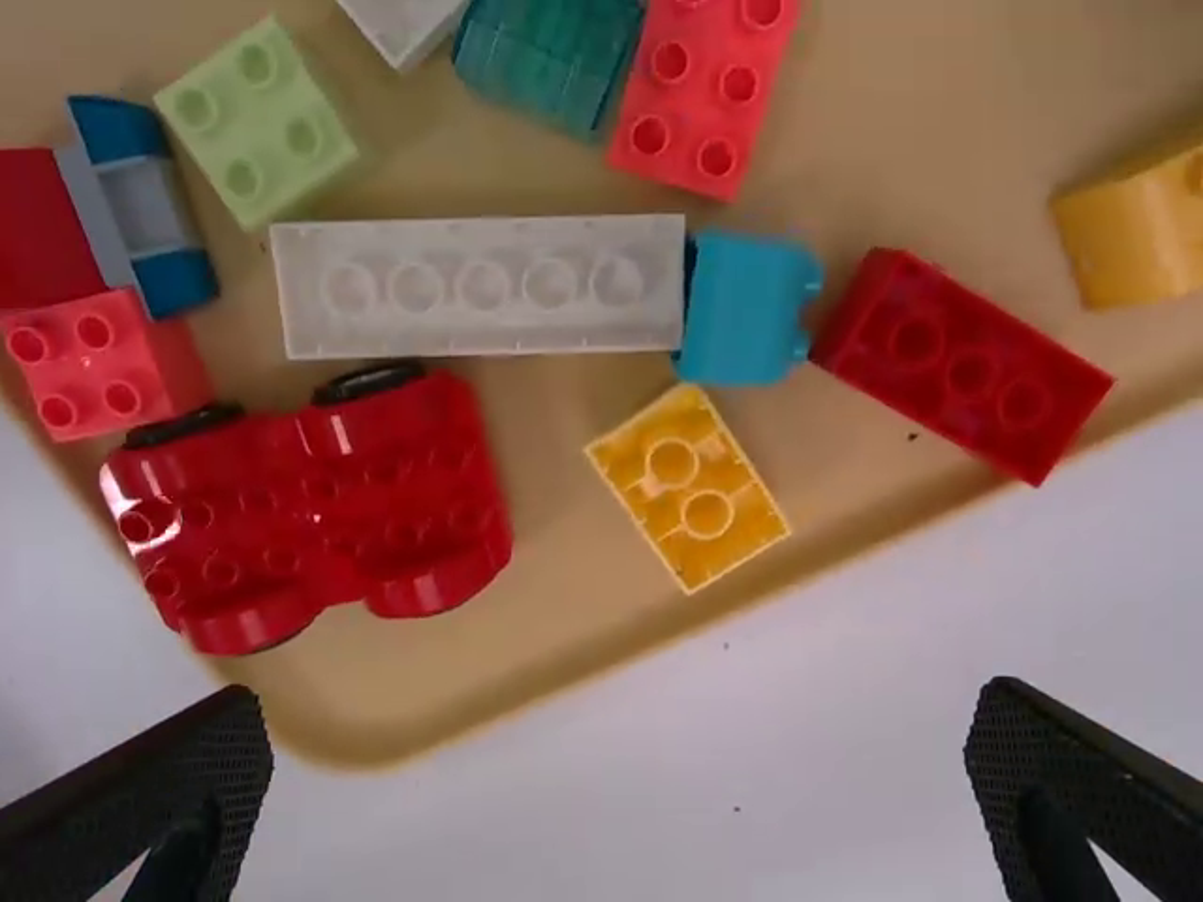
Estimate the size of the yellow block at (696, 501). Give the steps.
True size ~ 4.7 cm
Opposite edges: (641, 414), (738, 566)
Size in pixels = sqrt((738 - 641)**2 + (566 - 414)**2) = 180 px
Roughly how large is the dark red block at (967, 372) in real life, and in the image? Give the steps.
True size ~ 6.8 cm
Opposite edges: (842, 295), (1074, 438)
Size in pixels = sqrt((1074 - 842)**2 + (438 - 295)**2) = 273 px
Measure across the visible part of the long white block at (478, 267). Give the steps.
True size ~ 3.3 cm
Opposite edges: (477, 219), (480, 356)
Size in pixels = sqrt((480 - 477)**2 + (356 - 219)**2) = 137 px
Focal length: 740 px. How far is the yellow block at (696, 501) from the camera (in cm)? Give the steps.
Depth = focal length * true size / size in pixels = 740 * 4.7 / 180 = 19.3 cm
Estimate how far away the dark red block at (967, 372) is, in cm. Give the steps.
Depth = focal length * true size / size in pixels = 740 * 6.8 / 273 = 18.4 cm
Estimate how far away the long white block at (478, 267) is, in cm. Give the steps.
Depth = focal length * true size / size in pixels = 740 * 3.3 / 137 = 17.8 cm
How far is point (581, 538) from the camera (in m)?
0.211
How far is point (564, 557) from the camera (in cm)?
21.3
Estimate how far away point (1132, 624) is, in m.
0.227
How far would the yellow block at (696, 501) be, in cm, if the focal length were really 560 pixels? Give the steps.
Depth = focal length * true size / size in pixels = 560 * 4.7 / 180 = 14.6 cm
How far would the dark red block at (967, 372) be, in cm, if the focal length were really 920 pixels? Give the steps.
Depth = focal length * true size / size in pixels = 920 * 6.8 / 273 = 22.9 cm
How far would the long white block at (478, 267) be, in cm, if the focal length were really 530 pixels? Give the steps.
Depth = focal length * true size / size in pixels = 530 * 3.3 / 137 = 12.8 cm
